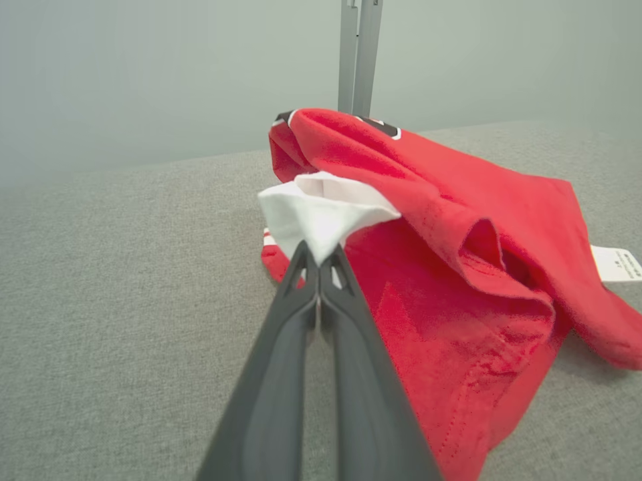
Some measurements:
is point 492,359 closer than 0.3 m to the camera yep
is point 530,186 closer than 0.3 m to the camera yep
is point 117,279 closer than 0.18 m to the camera nope
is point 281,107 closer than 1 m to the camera yep
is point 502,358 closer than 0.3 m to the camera yep
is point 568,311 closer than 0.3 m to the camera yep
